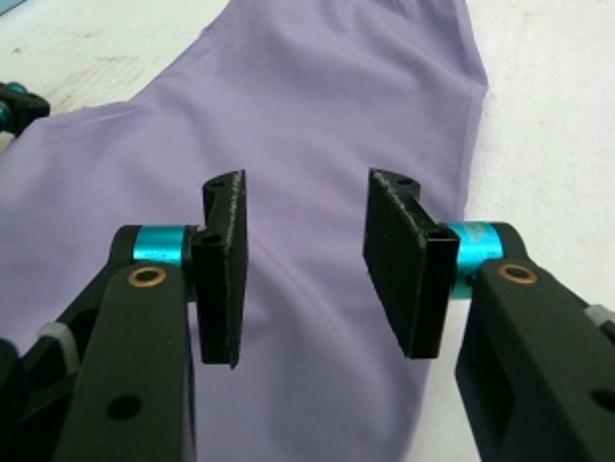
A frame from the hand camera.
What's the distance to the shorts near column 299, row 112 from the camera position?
25 cm.

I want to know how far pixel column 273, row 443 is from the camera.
14 cm.

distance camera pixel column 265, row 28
28 cm.

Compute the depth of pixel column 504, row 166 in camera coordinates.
21 cm.

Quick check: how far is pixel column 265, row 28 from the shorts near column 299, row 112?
7 cm.

